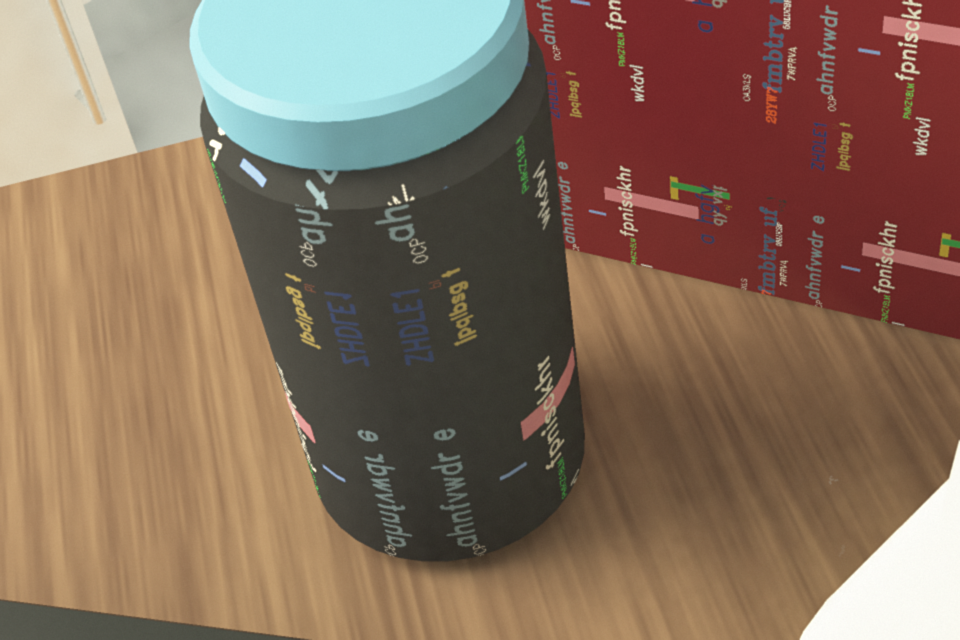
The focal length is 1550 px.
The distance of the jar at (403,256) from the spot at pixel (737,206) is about 13.1 cm.
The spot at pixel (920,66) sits 33.4 cm from the camera.
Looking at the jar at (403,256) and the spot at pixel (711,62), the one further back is the spot at pixel (711,62).
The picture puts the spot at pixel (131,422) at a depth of 40.2 cm.
